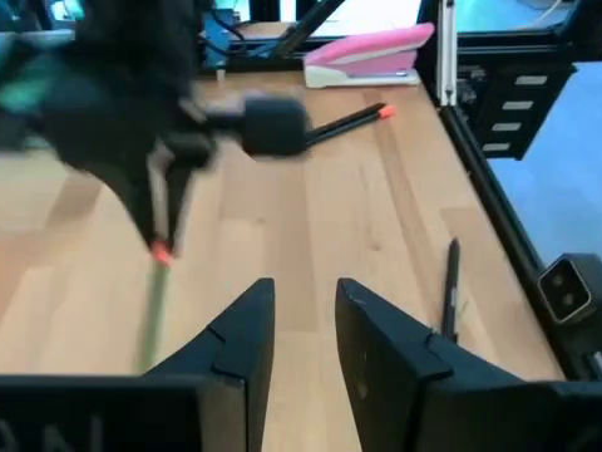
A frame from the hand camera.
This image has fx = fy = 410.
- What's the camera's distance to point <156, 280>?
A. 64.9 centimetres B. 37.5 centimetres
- B
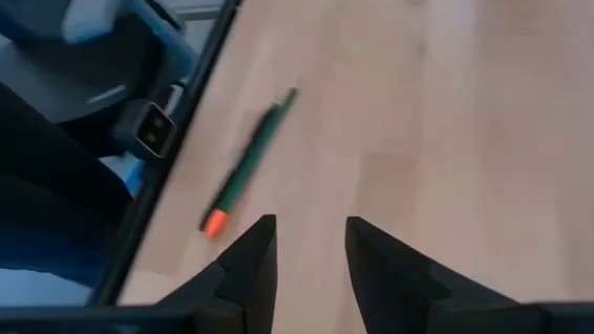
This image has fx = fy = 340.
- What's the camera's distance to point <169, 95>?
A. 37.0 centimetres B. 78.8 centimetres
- A
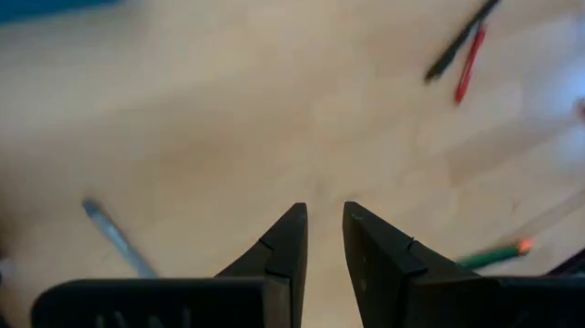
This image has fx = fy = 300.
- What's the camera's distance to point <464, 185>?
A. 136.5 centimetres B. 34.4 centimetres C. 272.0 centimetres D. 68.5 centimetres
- B
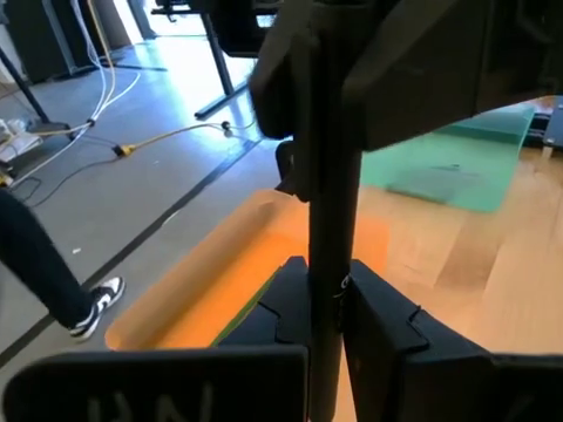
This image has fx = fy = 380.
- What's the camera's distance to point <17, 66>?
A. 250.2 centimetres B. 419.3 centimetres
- B
